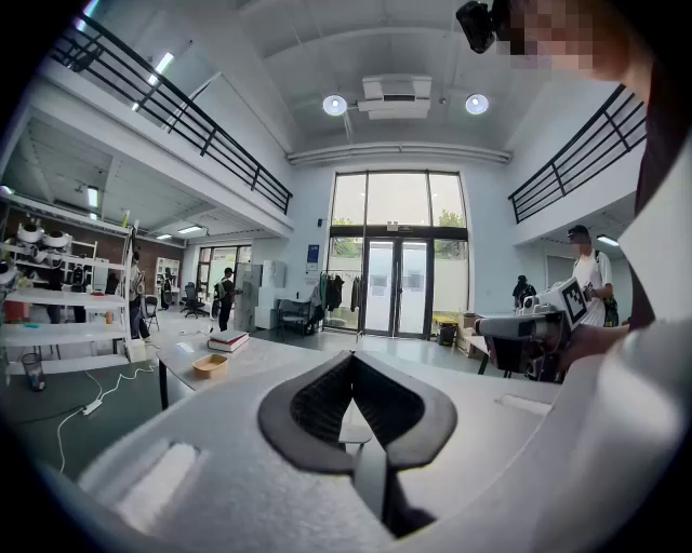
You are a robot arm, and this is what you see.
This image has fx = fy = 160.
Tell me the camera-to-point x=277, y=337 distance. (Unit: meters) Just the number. 3.08
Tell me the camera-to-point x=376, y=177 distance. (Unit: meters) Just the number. 4.16
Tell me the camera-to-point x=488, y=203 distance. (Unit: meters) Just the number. 3.08
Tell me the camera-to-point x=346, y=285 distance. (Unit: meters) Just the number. 3.91
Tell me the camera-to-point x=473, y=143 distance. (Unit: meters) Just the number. 3.03
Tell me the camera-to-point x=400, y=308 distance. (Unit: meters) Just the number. 3.64
